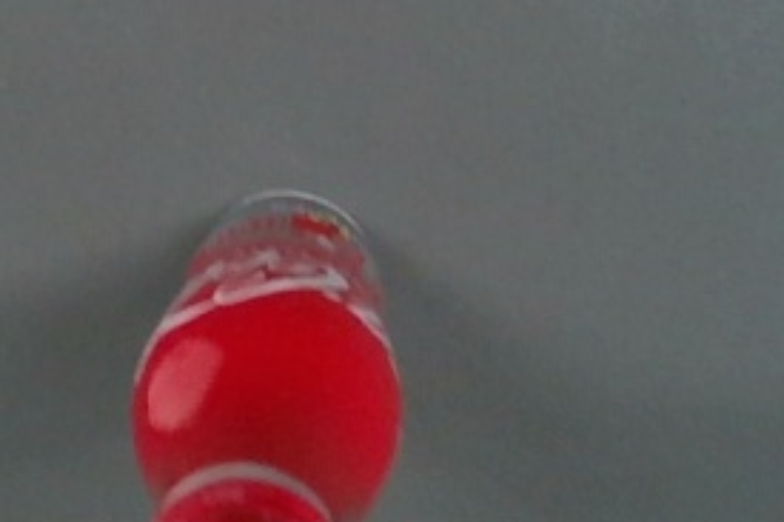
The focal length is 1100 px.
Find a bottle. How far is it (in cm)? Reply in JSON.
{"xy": [266, 406], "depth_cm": 18.8}
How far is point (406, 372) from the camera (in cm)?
32.1
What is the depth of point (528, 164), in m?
0.311
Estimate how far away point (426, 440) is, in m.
0.323
